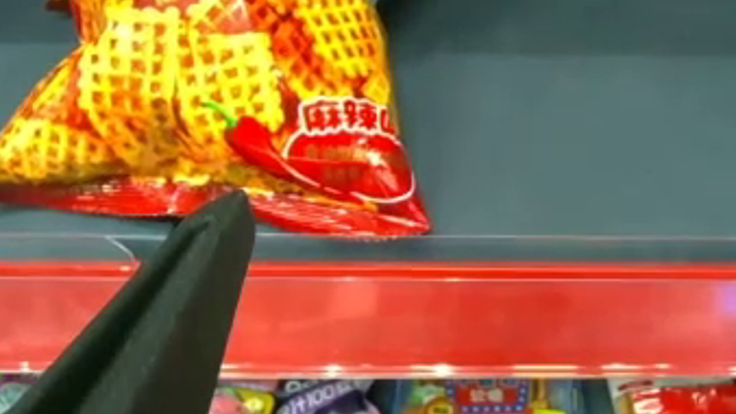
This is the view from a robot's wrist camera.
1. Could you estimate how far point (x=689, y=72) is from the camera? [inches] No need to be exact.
12
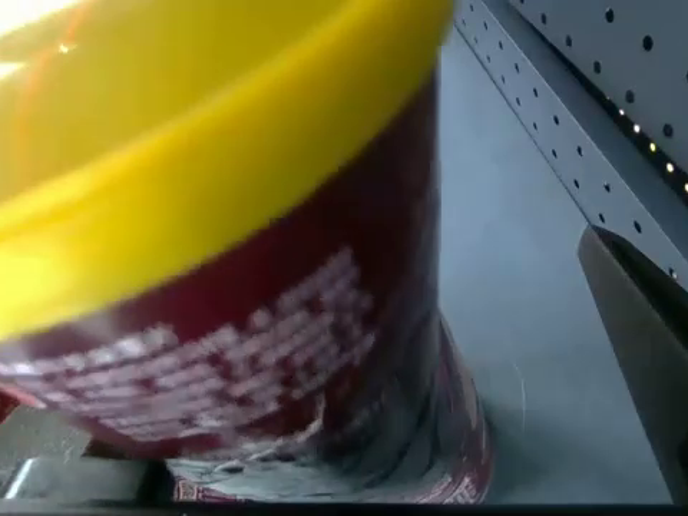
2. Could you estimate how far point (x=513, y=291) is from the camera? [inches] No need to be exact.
9
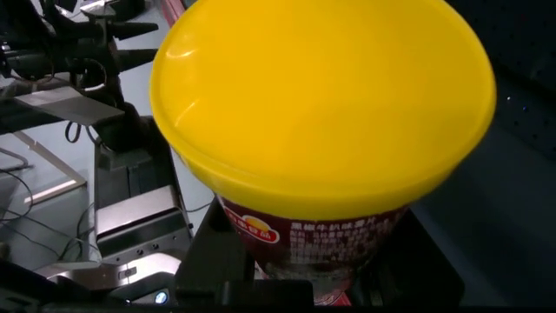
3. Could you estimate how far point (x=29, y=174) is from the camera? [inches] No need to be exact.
72
